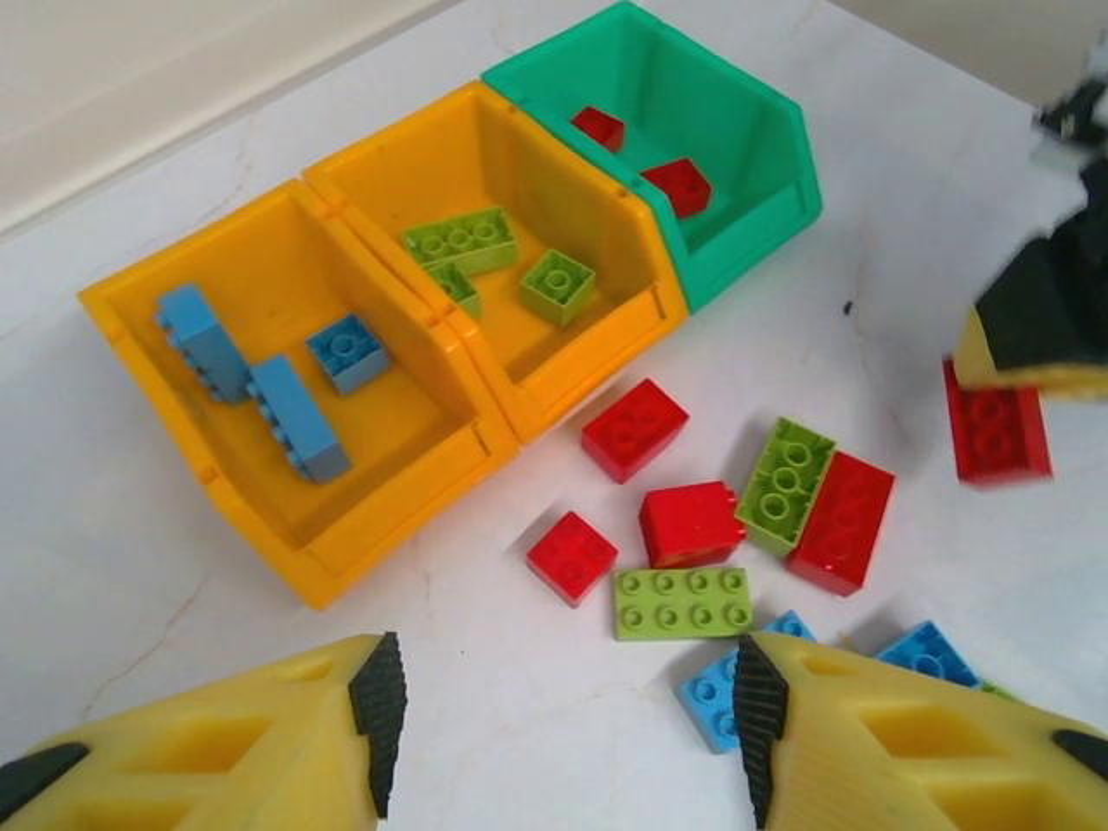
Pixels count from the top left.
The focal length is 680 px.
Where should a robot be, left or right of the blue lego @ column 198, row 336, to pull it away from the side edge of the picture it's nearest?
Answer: right
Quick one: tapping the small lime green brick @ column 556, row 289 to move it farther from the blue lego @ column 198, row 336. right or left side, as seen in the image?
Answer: left
